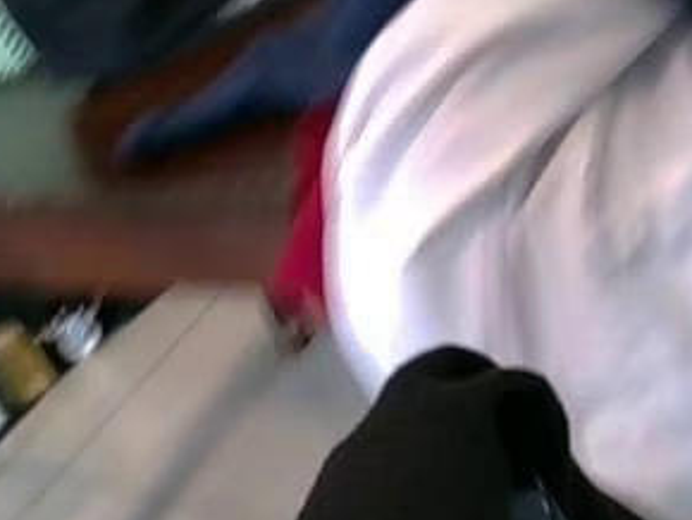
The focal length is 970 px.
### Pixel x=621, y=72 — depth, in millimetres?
approx. 263 millimetres

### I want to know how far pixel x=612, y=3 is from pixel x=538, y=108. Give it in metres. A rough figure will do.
approx. 0.03 metres

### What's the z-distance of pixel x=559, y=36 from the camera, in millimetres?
approx. 266 millimetres

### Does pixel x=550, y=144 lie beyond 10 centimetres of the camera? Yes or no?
yes

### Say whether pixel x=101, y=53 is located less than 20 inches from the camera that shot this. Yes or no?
no

